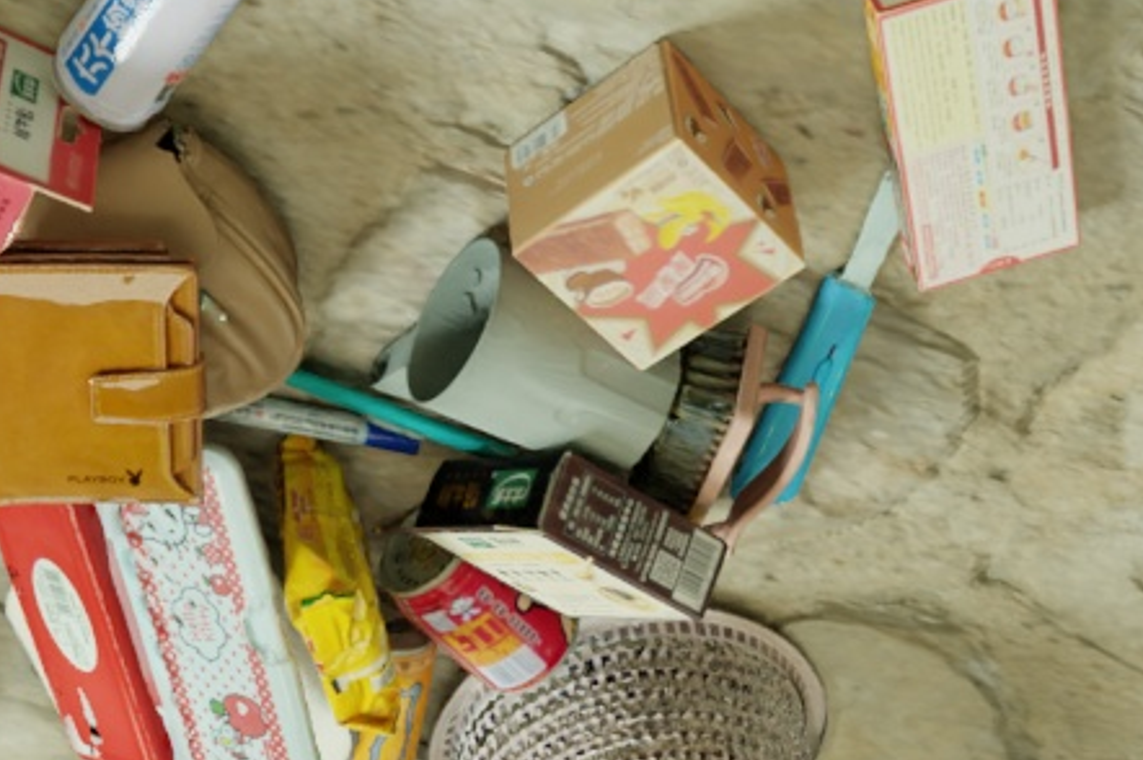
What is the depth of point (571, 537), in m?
1.107
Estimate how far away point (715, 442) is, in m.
1.122
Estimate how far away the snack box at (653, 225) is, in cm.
105.2
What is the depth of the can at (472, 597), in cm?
122.4
